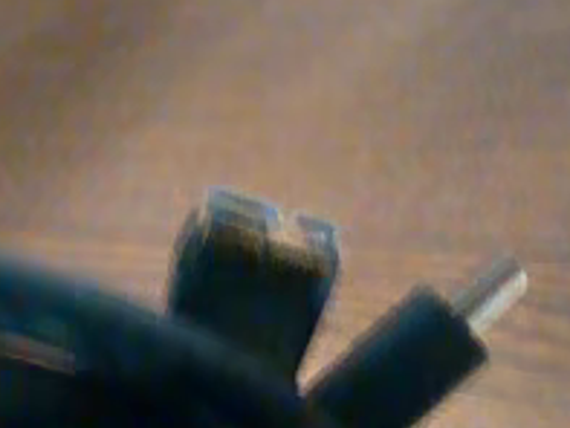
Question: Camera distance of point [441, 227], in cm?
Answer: about 38.8 centimetres

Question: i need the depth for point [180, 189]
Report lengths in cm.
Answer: about 53.5 centimetres

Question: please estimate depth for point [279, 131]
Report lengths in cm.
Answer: about 49.0 centimetres

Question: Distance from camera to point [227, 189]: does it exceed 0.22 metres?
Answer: yes

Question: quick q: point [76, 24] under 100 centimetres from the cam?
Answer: yes

